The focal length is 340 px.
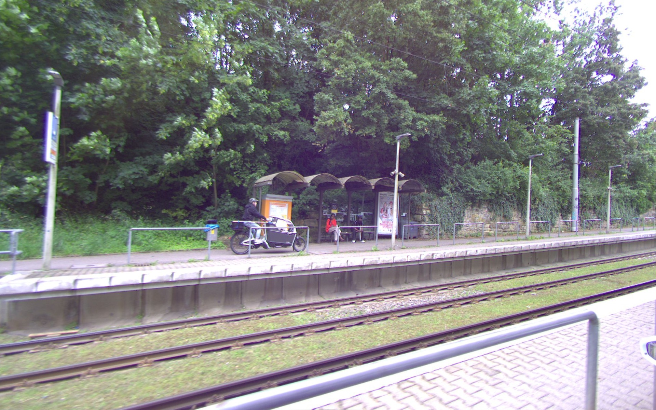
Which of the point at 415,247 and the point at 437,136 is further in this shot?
the point at 437,136

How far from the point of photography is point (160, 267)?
309 inches

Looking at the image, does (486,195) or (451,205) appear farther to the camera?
(486,195)

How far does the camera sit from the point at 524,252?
1624 cm

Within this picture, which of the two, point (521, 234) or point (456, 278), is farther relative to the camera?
point (521, 234)

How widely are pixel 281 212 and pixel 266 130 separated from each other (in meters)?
3.62

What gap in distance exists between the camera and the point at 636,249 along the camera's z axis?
63.7 ft

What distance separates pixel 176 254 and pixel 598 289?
12877 millimetres

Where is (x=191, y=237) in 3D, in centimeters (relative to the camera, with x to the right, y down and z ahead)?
(-544, 113, 1313)

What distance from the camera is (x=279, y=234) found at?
37.0 ft

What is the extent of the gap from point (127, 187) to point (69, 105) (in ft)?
13.3

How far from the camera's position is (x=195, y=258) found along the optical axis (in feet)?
31.2

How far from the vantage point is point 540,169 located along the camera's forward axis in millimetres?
24923

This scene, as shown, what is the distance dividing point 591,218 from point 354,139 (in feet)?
69.7

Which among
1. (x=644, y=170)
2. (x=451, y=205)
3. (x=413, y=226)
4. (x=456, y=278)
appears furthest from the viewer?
(x=644, y=170)

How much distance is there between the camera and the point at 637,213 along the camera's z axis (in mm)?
30518

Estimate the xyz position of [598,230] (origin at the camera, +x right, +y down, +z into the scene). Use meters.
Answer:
(17.38, 1.44, 21.84)

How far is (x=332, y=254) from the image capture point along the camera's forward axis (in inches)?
419

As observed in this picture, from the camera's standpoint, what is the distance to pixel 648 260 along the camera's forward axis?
16.5 metres

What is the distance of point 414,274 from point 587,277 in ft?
21.1

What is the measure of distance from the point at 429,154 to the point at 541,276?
7773 millimetres

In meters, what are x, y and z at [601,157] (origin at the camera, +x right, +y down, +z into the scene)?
(19.96, -3.53, 24.82)

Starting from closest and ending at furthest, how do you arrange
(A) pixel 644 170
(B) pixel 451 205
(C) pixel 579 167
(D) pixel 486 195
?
1. (B) pixel 451 205
2. (D) pixel 486 195
3. (C) pixel 579 167
4. (A) pixel 644 170
